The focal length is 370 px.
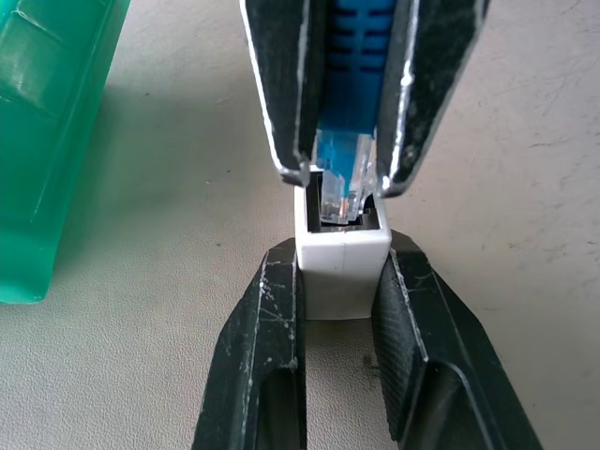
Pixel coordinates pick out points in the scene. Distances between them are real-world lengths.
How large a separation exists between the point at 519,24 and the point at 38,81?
0.182 m

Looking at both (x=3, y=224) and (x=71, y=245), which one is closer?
(x=3, y=224)

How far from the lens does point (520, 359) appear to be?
0.083 metres

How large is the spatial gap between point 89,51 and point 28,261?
0.241 feet

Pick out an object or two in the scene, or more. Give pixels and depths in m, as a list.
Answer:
- white coupler (341, 262): 0.074 m

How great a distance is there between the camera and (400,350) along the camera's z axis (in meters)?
0.064

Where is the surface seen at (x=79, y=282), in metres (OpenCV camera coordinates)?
(-0.062, 0.016, 0.102)

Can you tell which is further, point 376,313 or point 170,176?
point 170,176

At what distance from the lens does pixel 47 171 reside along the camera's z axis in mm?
92

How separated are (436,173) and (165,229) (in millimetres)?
85

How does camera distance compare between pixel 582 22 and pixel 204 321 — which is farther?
pixel 582 22

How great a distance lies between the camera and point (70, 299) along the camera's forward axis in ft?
0.326

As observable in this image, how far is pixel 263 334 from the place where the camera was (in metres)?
0.061

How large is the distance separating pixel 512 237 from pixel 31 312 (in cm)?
13.3

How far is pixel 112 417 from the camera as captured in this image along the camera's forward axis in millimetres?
83

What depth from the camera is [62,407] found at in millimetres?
85

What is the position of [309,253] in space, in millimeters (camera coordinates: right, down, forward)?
(2, 5, 72)

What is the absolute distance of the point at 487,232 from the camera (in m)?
0.103
